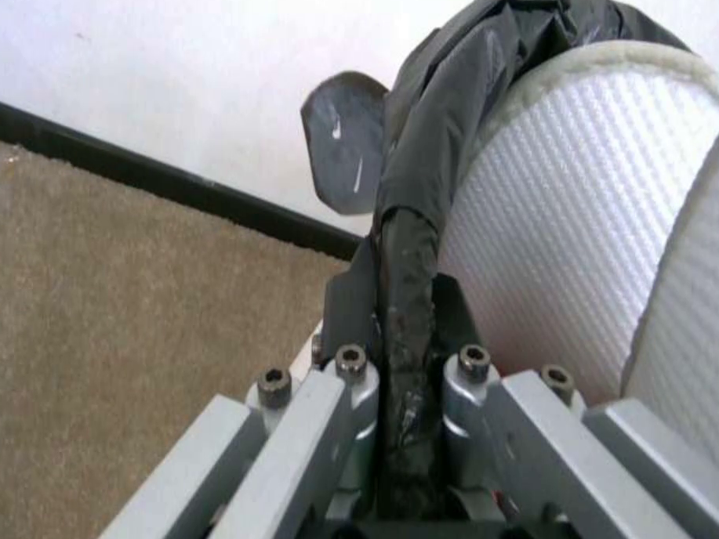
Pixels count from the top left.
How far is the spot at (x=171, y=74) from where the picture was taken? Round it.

0.41 metres.

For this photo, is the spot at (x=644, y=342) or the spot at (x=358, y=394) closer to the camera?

The spot at (x=358, y=394).

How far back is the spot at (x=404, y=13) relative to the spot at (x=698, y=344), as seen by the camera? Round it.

0.22 metres.

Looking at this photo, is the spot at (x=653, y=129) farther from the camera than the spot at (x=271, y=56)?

No.

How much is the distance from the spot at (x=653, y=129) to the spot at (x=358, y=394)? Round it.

0.12 metres.

